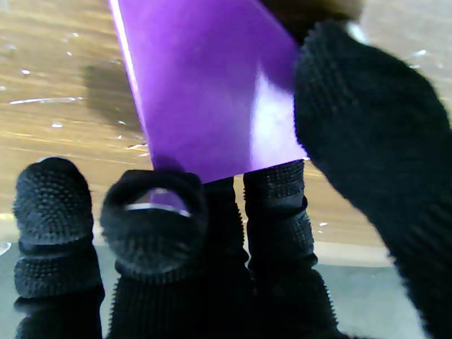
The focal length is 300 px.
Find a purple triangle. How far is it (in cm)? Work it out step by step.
Pixel: (209, 50)
Opposite edges: (130, 84), (295, 43)
Span in the image = √((295 − 130)² + (84 − 43)²) = 170 px
Real span ≈ 4.6 cm
Distance = focal length × real span ÷ span in the image = 300 × 4.6 ÷ 170 = 8.1 cm
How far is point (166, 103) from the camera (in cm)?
9.1
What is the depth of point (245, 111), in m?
0.096
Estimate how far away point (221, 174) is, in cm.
11.7
